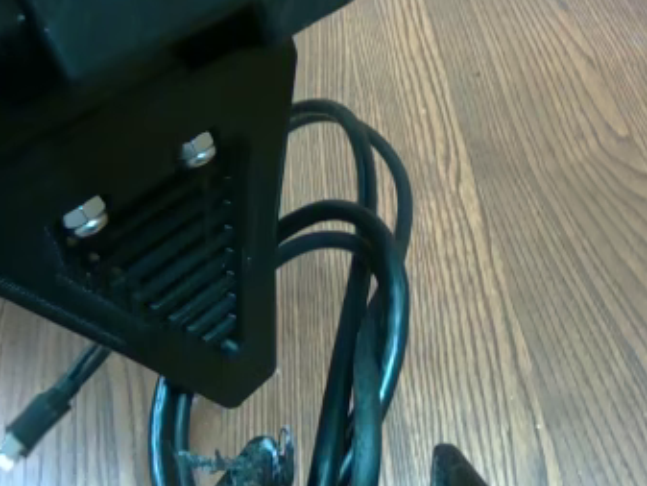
**Who is nearer to the camera, the spot at <459, 237> or the spot at <275, 175>?**
The spot at <275, 175>, it seems.

**camera to the spot at <310, 302> distance pls
Measure in centimetres.**
About 35.5 centimeters.

**What's nearer the camera in this picture, the spot at <636, 267> or the spot at <62, 208>?**
Looks like the spot at <62, 208>.

**For this photo, is the spot at <644, 193> or the spot at <114, 246> closer to the camera?**
The spot at <114, 246> is closer.

**how far the spot at <636, 267> from the spot at <644, 193>
Measure in centimetres.**
It comes to 6.3 centimeters.

**Please estimate how far the spot at <62, 208> lies from the spot at <114, 246>. Measure in centimetres.**
That's roughly 1.4 centimeters.

